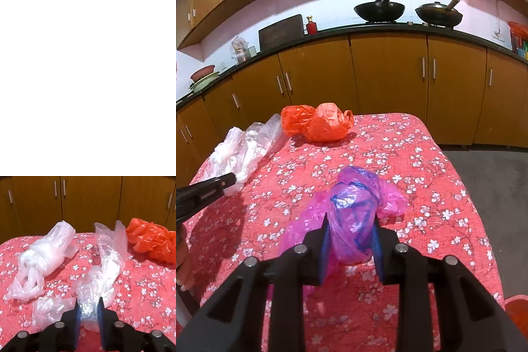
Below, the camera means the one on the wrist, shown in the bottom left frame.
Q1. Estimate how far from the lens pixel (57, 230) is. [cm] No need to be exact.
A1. 16 centimeters

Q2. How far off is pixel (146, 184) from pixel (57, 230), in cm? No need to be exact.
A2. 74 centimeters

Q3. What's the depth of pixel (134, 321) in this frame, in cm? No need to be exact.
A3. 13 centimeters

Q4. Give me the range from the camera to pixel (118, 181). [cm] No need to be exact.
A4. 60 centimeters

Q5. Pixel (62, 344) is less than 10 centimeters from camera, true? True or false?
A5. true

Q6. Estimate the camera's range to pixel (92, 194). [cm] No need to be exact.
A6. 68 centimeters

